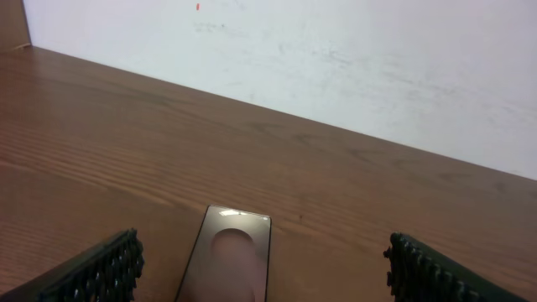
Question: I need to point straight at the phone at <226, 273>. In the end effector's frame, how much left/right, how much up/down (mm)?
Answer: 42 mm left and 150 mm down

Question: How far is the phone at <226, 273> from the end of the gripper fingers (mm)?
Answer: 193 mm

